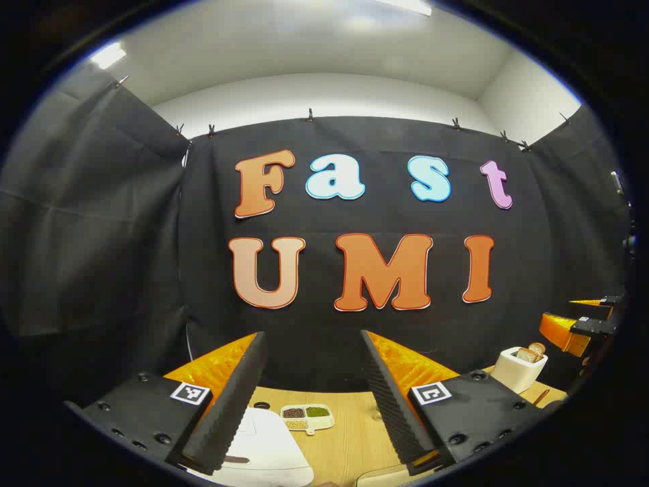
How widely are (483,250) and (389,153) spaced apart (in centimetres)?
57.4

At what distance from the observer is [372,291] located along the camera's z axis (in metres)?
0.73

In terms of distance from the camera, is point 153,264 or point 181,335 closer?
point 153,264

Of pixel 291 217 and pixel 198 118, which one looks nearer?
pixel 291 217

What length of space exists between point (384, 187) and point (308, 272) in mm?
465

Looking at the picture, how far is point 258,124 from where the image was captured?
97.3cm

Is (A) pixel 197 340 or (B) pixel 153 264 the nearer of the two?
(B) pixel 153 264

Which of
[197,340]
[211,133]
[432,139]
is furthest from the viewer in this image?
[211,133]

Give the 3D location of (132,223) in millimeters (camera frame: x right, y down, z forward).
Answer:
(-749, -95, 598)

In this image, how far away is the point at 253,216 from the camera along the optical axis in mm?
871

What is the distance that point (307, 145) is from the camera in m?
0.89

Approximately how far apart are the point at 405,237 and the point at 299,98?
42.39 inches

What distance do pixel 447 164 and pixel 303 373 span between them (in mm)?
1142

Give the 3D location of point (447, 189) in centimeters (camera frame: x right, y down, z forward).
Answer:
(48.5, -23.8, 72.5)

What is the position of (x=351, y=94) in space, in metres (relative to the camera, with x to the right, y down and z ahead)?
(0.168, -0.962, 0.948)

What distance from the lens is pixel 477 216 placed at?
0.68 metres

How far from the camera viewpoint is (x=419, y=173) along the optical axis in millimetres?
758

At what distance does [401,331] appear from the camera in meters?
0.68

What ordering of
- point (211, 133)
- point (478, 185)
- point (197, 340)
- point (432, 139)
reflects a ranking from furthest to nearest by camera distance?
point (211, 133), point (197, 340), point (432, 139), point (478, 185)

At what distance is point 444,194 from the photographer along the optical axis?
0.72 m

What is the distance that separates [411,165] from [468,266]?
1.615 ft

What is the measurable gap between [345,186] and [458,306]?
2.197ft

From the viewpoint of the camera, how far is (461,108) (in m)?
0.83
